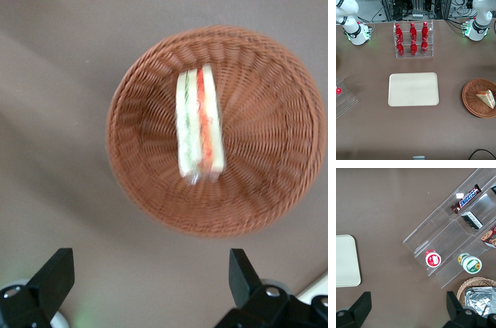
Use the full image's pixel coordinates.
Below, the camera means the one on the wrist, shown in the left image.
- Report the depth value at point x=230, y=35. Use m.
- 0.309 m.
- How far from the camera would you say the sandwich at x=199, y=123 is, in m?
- It's about 0.315 m away.
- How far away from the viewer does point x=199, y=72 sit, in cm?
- I'd estimate 35.8 cm.
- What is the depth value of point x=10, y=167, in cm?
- Maybe 49.3 cm.
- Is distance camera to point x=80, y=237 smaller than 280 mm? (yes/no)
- no
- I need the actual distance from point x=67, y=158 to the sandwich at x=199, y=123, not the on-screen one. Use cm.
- That's roughly 26.2 cm.
